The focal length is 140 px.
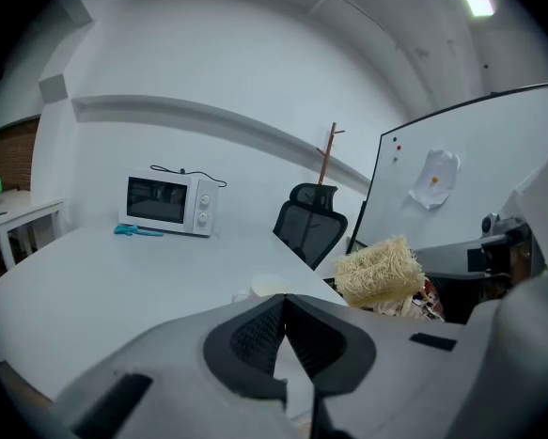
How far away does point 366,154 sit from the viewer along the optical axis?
4.121 ft

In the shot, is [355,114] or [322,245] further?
[355,114]

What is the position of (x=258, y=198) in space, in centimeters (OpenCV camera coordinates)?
(-12.0, -16.5, 111.8)

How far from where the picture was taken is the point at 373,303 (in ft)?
0.364

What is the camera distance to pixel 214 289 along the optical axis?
329 mm

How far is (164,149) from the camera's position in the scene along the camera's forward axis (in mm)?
802

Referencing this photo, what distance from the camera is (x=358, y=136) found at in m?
1.175

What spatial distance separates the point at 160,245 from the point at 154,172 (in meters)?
0.292

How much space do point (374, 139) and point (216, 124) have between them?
1594mm

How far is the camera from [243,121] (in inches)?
35.11

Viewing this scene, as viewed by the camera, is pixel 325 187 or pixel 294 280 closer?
pixel 294 280

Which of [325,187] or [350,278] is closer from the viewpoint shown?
[350,278]

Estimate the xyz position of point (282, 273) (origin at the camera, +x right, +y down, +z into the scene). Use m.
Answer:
(0.029, 0.192, 0.485)

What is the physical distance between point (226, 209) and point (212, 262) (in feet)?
2.144

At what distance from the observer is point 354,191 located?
1.479m

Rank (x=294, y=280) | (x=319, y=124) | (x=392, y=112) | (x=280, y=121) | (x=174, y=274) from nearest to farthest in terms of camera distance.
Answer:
(x=174, y=274), (x=294, y=280), (x=280, y=121), (x=319, y=124), (x=392, y=112)

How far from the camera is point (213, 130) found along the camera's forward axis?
88.9 centimetres

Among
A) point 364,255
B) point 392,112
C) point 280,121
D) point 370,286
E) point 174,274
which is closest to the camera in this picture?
point 370,286

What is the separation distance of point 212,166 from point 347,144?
3.868 feet

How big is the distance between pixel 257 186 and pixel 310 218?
512mm

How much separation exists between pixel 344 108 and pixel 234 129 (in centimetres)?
102.6

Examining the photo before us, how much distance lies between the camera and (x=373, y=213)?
0.851 metres

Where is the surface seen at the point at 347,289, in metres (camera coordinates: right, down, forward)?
(0.074, 0.071, 0.123)
